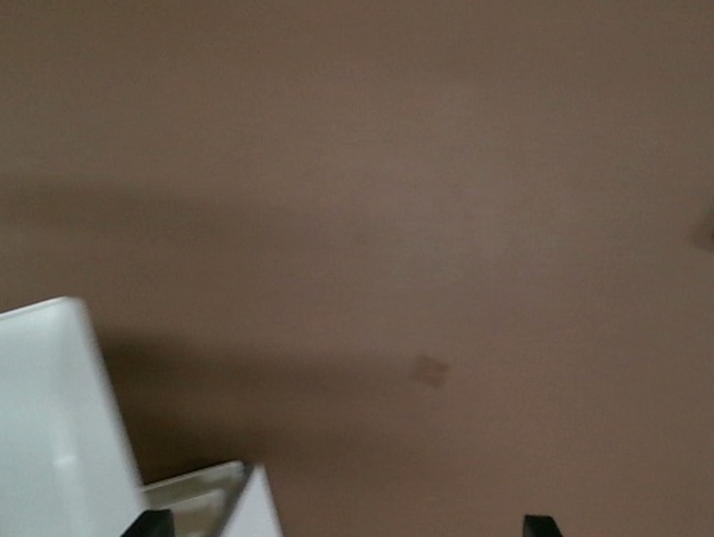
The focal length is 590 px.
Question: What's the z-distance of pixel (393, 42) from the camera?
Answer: The depth is 0.516 metres.

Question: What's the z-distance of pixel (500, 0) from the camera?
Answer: The depth is 0.518 metres.

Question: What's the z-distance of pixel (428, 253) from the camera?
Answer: The depth is 0.517 metres.

